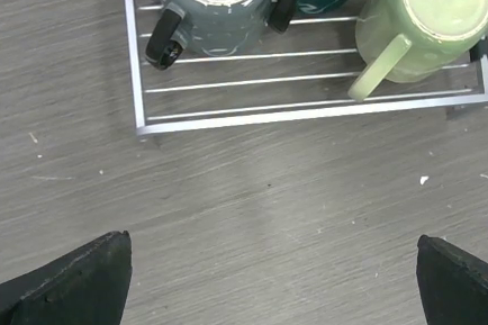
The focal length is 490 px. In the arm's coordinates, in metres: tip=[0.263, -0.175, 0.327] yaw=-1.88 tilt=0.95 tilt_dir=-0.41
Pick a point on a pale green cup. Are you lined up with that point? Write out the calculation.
Pale green cup: pixel (425, 19)
Going straight down, the gripper lands at: (231, 228)
Offset right in the image ~ 0.130 m
Offset up in the image ~ 0.151 m
Image right, in the arm's axes = (cos(yaw), sin(yaw)) = (cos(-1.88), sin(-1.88)) = (-0.304, -0.953)
Image up, in the arm's axes = (-sin(yaw), cos(yaw)) = (0.953, -0.304)
Move = offset right * image right + offset up * image up = 0.130 * (-0.304, -0.953) + 0.151 * (0.953, -0.304) = (0.104, -0.170) m
New position = tip + move = (0.263, -0.175) + (0.104, -0.170) = (0.367, -0.345) m
Length of the move = sqrt(0.104**2 + (-0.170)**2) = 0.199 m
Lined up (within 0.02 m)? 0.199 >= 0.02, so no
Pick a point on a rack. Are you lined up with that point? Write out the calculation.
Rack: pixel (279, 83)
Going straight down, the gripper lands at: (231, 228)
Offset right in the image ~ 0.045 m
Offset up in the image ~ 0.139 m
Image right, in the arm's axes = (cos(yaw), sin(yaw)) = (cos(-1.88), sin(-1.88)) = (-0.304, -0.953)
Image up, in the arm's axes = (-sin(yaw), cos(yaw)) = (0.953, -0.304)
Move = offset right * image right + offset up * image up = 0.045 * (-0.304, -0.953) + 0.139 * (0.953, -0.304) = (0.119, -0.085) m
New position = tip + move = (0.263, -0.175) + (0.119, -0.085) = (0.382, -0.260) m
Length of the move = sqrt(0.119**2 + (-0.085)**2) = 0.146 m
Lined up (within 0.02 m)? 0.146 >= 0.02, so no
